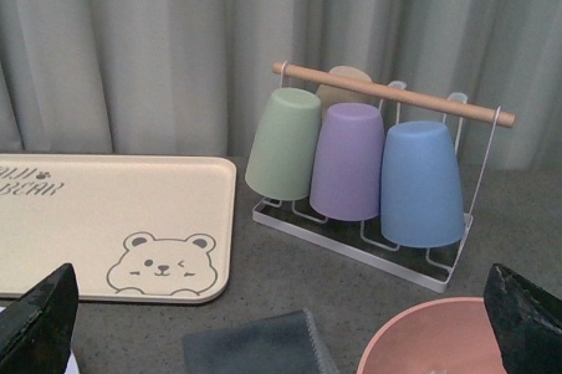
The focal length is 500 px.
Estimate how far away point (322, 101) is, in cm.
54.5
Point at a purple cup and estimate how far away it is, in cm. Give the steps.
Position in the image: (347, 165)
Opposite edges: (343, 220), (351, 104)
Size in the image = sqrt((351 - 343)**2 + (220 - 104)**2) = 116 px
Physical size ~ 11.8 cm
Depth = focal length * physical size / size in the image = 500 * 11.8 / 116 = 50.9 cm
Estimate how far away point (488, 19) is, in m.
0.651
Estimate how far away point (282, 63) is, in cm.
56.1
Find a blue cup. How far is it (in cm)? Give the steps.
Position in the image: (422, 214)
Opposite edges: (422, 121), (422, 247)
Size in the image = 247 - 121 = 126 px
Physical size ~ 11.8 cm
Depth = focal length * physical size / size in the image = 500 * 11.8 / 126 = 46.8 cm
